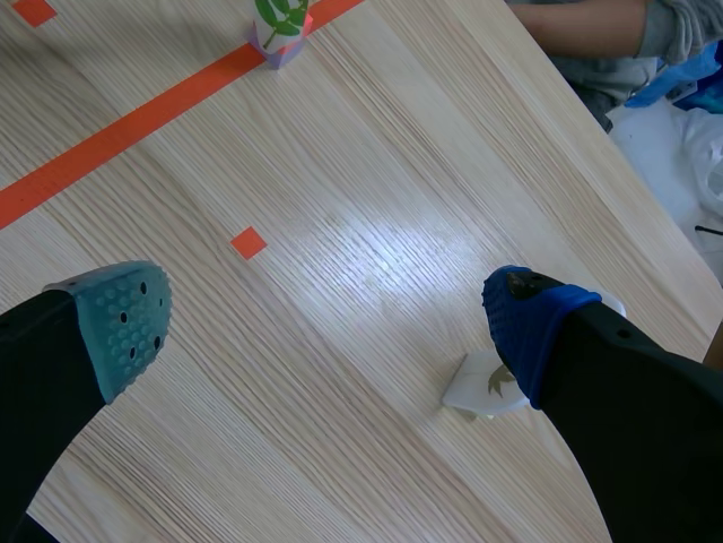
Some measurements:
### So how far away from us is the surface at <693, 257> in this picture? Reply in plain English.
Along the camera's viewing axis, the surface at <693, 257> is 53.4cm out.

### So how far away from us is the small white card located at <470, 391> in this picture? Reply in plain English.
Along the camera's viewing axis, the small white card located at <470, 391> is 34.9cm out.

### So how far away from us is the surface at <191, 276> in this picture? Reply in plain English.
Along the camera's viewing axis, the surface at <191, 276> is 31.6cm out.

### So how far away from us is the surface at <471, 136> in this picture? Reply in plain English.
Along the camera's viewing axis, the surface at <471, 136> is 43.5cm out.

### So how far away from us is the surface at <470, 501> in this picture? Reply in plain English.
Along the camera's viewing axis, the surface at <470, 501> is 36.8cm out.

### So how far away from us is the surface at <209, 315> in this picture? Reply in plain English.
Along the camera's viewing axis, the surface at <209, 315> is 31.6cm out.

